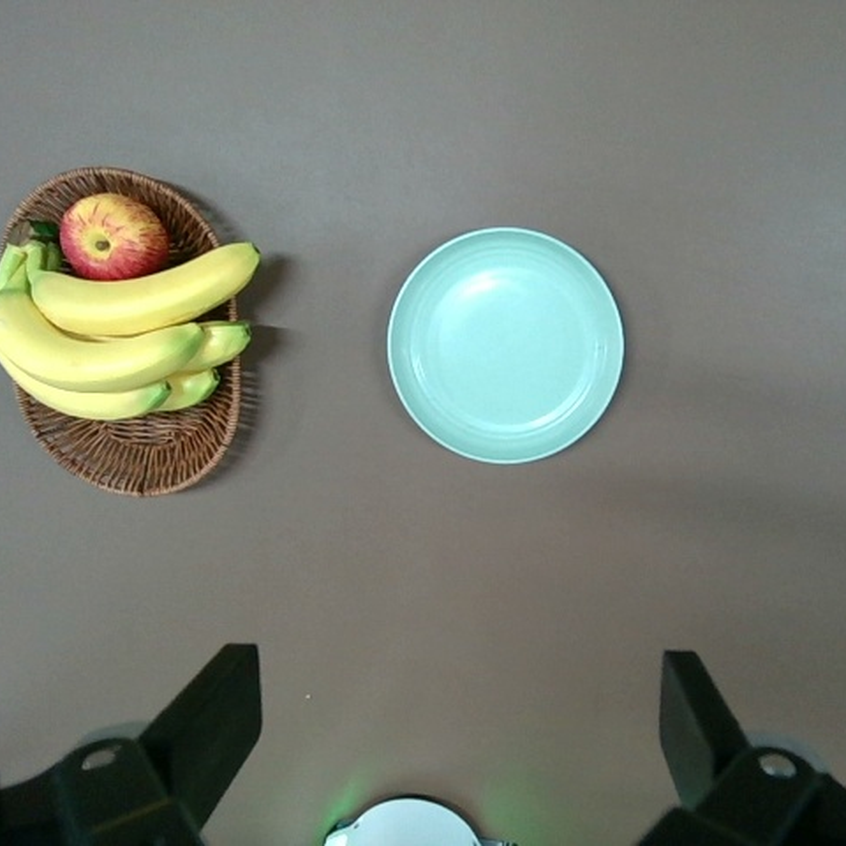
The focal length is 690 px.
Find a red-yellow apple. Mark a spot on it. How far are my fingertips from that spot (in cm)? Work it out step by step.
Where the fingertips would meet: pixel (461, 688), depth ≈ 16.4 cm
Red-yellow apple: pixel (113, 235), depth ≈ 52.2 cm
Forward = object depth − fingertip depth = 52.2 − 16.4 = 35.8 cm
Right of the fingertips ≈ -29.0 cm
Down from the fingertips ≈ -21.3 cm
Straight-line distance = √(forward² + right² + down²) = √(35.8² + (-29.0)² + (-21.3)²) = 50.8 cm
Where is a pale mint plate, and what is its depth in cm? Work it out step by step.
Pixel: (503, 344)
Opposite edges: (388, 346), (624, 346)
Apparent span = 624 − 388 = 236 px
Real span ≈ 19.9 cm
Distance = focal length × real span ÷ apparent span = 690 × 19.9 ÷ 236 = 58.2 cm
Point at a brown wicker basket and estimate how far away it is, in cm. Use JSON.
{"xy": [131, 450], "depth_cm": 62.5}
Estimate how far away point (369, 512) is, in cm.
64.0
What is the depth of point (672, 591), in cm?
64.3
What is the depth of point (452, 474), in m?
0.627
